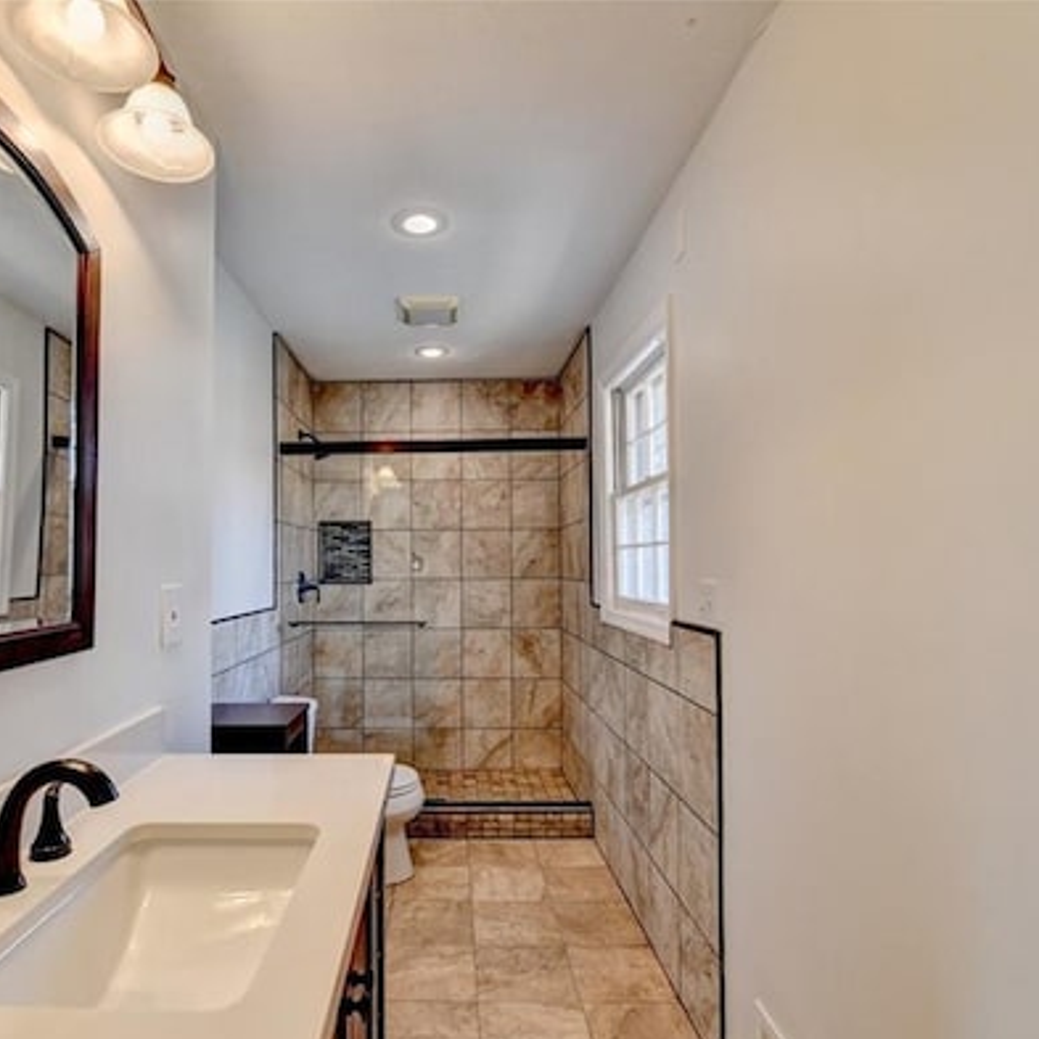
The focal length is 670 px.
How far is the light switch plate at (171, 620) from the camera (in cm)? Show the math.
Endpoints: (171, 584), (171, 648)
True span ≈ 14.7 cm
Apparent span = 648 - 584 = 64 px
Distance = focal length × true span / apparent span = 670 × 14.7 / 64 = 153.9 cm
